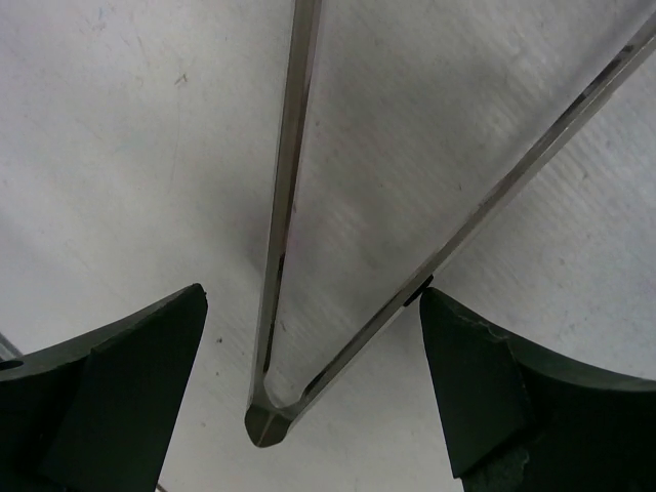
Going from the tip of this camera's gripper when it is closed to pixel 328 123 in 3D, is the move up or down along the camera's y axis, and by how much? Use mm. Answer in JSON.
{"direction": "up", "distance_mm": 64}

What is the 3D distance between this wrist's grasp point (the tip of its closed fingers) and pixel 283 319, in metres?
0.040

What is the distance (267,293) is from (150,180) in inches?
2.83

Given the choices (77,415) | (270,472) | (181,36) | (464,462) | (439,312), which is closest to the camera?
(77,415)

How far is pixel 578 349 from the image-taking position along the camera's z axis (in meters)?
0.152

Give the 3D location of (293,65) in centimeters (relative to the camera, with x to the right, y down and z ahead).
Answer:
(-1.3, -6.7, 14.4)

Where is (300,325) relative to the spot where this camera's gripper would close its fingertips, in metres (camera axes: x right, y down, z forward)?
(-0.006, 0.017, 0.033)

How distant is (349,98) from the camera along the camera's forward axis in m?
0.143

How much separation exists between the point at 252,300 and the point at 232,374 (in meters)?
0.047

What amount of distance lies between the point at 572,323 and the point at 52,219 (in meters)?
0.240

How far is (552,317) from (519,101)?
80 mm

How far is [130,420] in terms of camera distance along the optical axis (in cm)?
9.7

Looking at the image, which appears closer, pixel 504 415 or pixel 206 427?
pixel 504 415

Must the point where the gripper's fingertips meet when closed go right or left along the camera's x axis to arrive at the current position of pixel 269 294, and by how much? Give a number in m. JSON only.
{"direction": "left", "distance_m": 0.020}

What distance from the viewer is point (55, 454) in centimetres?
7.1

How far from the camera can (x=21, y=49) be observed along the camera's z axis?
0.171 metres

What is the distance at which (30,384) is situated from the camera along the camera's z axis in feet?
0.212

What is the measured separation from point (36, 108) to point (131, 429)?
0.524ft

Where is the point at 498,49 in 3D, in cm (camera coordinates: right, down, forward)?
(5.4, -6.4, 12.6)

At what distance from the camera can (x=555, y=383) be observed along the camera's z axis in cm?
6.5

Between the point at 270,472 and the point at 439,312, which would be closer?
the point at 439,312

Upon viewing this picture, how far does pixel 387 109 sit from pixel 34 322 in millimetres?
230

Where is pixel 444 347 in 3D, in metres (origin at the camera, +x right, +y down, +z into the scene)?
(0.035, 0.029, 0.121)

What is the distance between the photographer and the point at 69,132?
0.179m

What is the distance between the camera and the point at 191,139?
0.165 metres

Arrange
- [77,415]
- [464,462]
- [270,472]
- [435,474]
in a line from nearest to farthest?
[77,415] < [464,462] < [435,474] < [270,472]

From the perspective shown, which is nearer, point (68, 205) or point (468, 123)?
point (468, 123)
